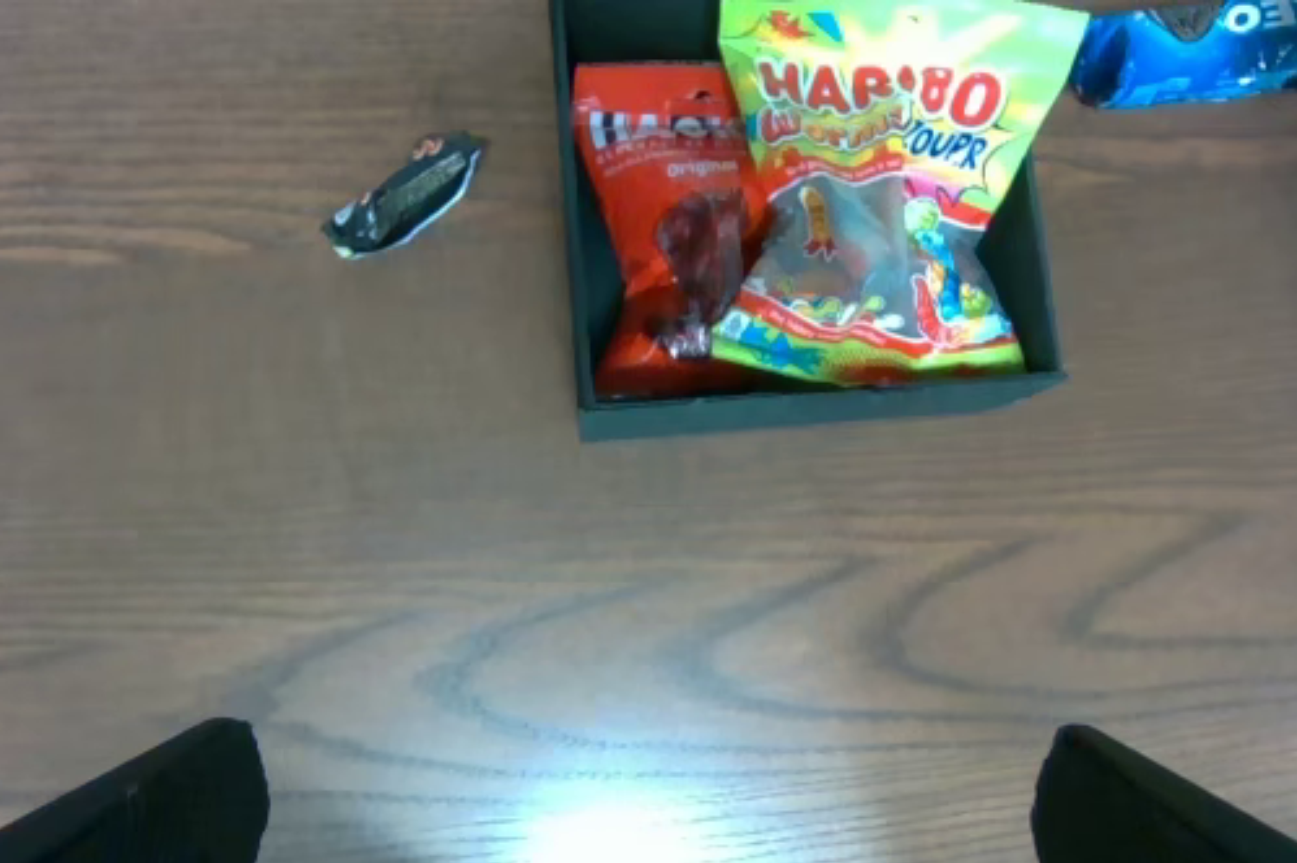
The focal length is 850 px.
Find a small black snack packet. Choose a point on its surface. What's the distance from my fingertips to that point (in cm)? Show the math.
Where the fingertips would meet: pixel (634, 767), depth ≈ 9.5 cm
Small black snack packet: pixel (404, 206), depth ≈ 39.6 cm
Forward = object depth - fingertip depth = 39.6 - 9.5 = 30.1 cm
Right of the fingertips ≈ -11.1 cm
Down from the fingertips ≈ -15.7 cm
Distance = sqrt(forward^2 + right^2 + down^2) = sqrt(30.1^2 + (-11.1)^2 + (-15.7)^2) = 35.7 cm
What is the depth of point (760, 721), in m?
0.397
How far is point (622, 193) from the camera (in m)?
0.362
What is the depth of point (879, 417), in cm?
40.0
